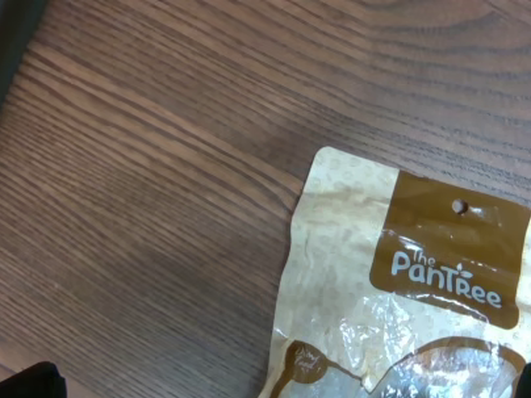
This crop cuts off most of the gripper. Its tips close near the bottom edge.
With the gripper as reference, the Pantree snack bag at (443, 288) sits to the right.
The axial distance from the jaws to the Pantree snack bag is 3.8 inches.
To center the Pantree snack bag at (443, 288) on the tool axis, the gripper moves 2.9 inches right and 1.4 inches down.
